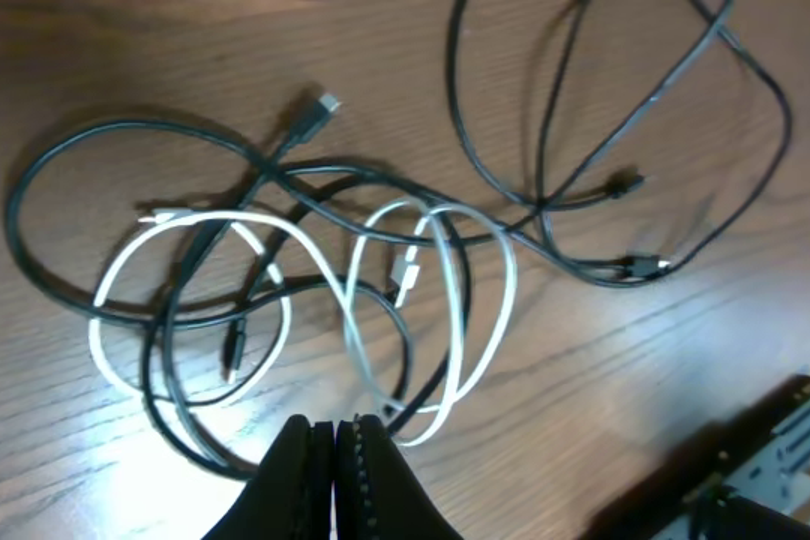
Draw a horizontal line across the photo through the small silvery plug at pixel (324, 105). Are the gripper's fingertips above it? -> no
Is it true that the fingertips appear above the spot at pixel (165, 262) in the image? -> no
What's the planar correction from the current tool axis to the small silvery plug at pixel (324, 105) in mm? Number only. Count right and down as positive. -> -4, -41
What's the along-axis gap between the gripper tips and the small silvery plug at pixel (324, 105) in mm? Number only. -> 167
